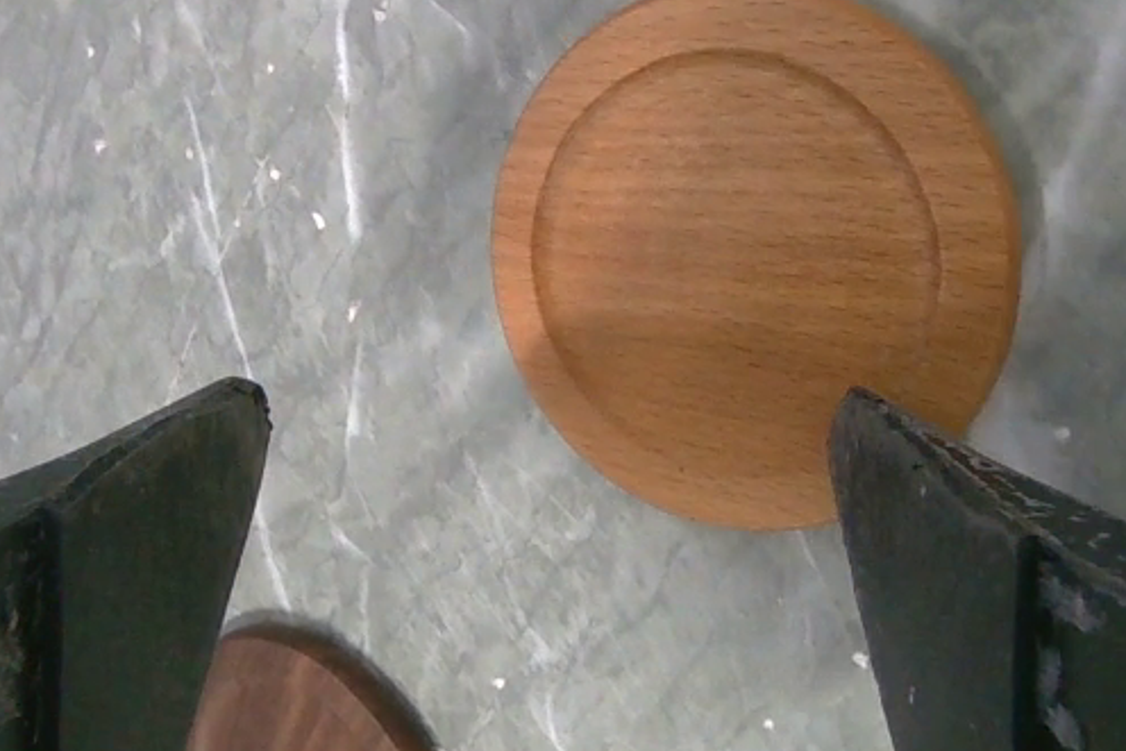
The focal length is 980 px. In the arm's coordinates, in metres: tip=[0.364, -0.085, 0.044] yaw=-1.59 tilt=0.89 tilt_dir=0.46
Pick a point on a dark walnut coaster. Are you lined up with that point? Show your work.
Dark walnut coaster: pixel (757, 218)
Going straight down, the gripper lands at: (619, 368)
Offset right in the picture ~ 0.024 m
Offset up in the picture ~ 0.027 m
Picture right, in the arm's axes = (cos(yaw), sin(yaw)) = (cos(-1.59), sin(-1.59)) = (-0.019, -1.000)
Picture up, in the arm's axes = (-sin(yaw), cos(yaw)) = (1.000, -0.019)
Move = offset right * picture right + offset up * picture up = 0.024 * (-0.019, -1.000) + 0.027 * (1.000, -0.019) = (0.027, -0.025) m
Target = tip + move = (0.364, -0.085) + (0.027, -0.025) = (0.391, -0.110) m
Distance to move = sqrt(0.027**2 + (-0.025)**2) = 0.037 m
Lined up (within 0.02 m)? 0.037 >= 0.02, so no
